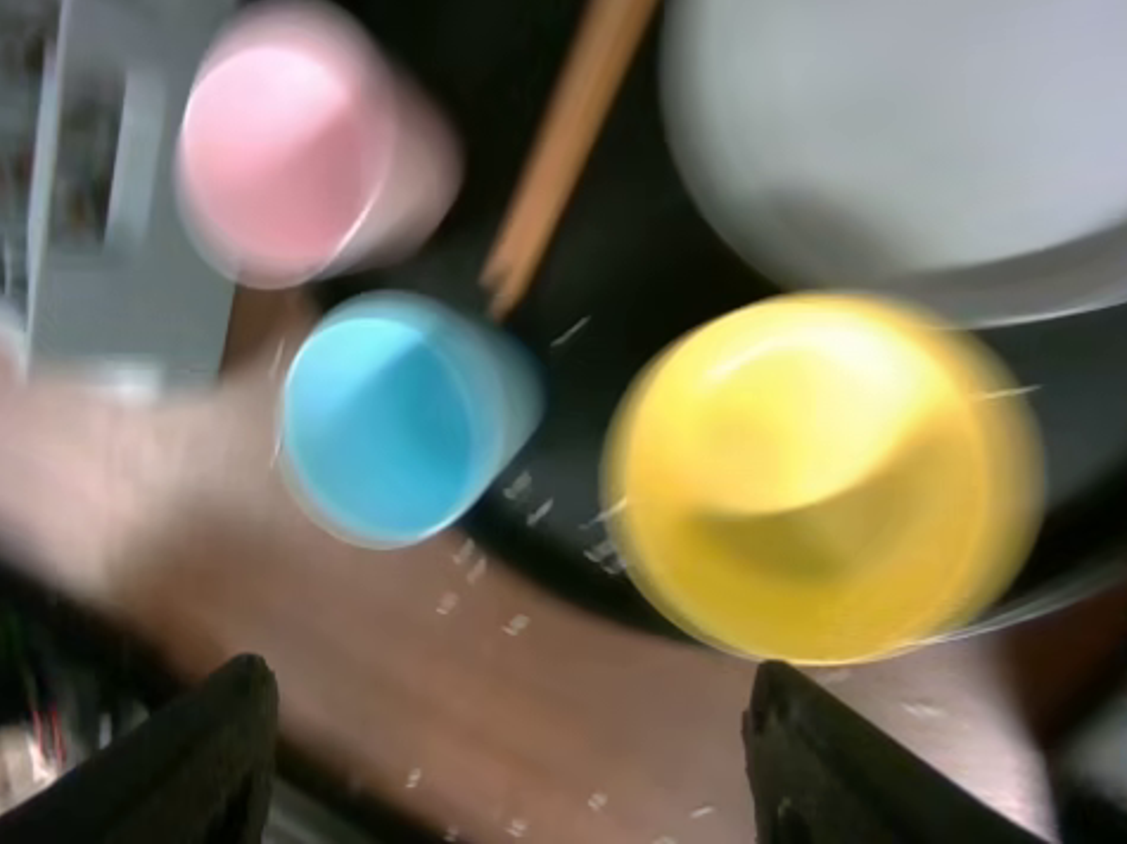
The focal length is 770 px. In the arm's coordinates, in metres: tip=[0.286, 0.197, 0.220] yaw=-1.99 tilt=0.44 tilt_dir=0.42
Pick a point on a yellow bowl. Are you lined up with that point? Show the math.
Yellow bowl: pixel (822, 463)
Where the gripper would land: (693, 432)
Offset right in the image: about 0.047 m
Offset up in the image: about -0.011 m
Image right, in the arm's axes = (cos(yaw), sin(yaw)) = (cos(-1.99), sin(-1.99)) = (-0.407, -0.913)
Image up, in the arm's axes = (-sin(yaw), cos(yaw)) = (0.913, -0.407)
Move = offset right * image right + offset up * image up = 0.047 * (-0.407, -0.913) + (-0.011) * (0.913, -0.407) = (-0.029, -0.038) m
Goal = tip + move = (0.286, 0.197) + (-0.029, -0.038) = (0.257, 0.159) m
Length of the move = sqrt((-0.029)^2 + (-0.038)^2) = 0.048 m
Lined up (within 0.02 m)? 0.048 >= 0.02, so no
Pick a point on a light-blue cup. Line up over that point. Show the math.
Light-blue cup: pixel (414, 397)
Where the gripper would land: (693, 432)
Offset right in the image: about -0.103 m
Offset up in the image: about 0.012 m
Image right, in the arm's axes = (cos(yaw), sin(yaw)) = (cos(-1.99), sin(-1.99)) = (-0.407, -0.913)
Image up, in the arm's axes = (-sin(yaw), cos(yaw)) = (0.913, -0.407)
Move = offset right * image right + offset up * image up = -0.103 * (-0.407, -0.913) + 0.012 * (0.913, -0.407) = (0.053, 0.089) m
Goal = tip + move = (0.286, 0.197) + (0.053, 0.089) = (0.339, 0.286) m
Length of the move = sqrt(0.053^2 + 0.089^2) = 0.104 m
Lined up before the move (within 0.02 m)? 0.104 >= 0.02, so no
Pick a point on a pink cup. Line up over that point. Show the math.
Pink cup: pixel (314, 155)
Where the gripper would land: (693, 432)
Offset right in the image: about -0.142 m
Offset up in the image: about 0.104 m
Image right, in the arm's axes = (cos(yaw), sin(yaw)) = (cos(-1.99), sin(-1.99)) = (-0.407, -0.913)
Image up, in the arm's axes = (-sin(yaw), cos(yaw)) = (0.913, -0.407)
Move = offset right * image right + offset up * image up = -0.142 * (-0.407, -0.913) + 0.104 * (0.913, -0.407) = (0.153, 0.087) m
Goal = tip + move = (0.286, 0.197) + (0.153, 0.087) = (0.439, 0.284) m
Length of the move = sqrt(0.153^2 + 0.087^2) = 0.176 m
Lined up before the move (within 0.02 m)? 0.176 >= 0.02, so no
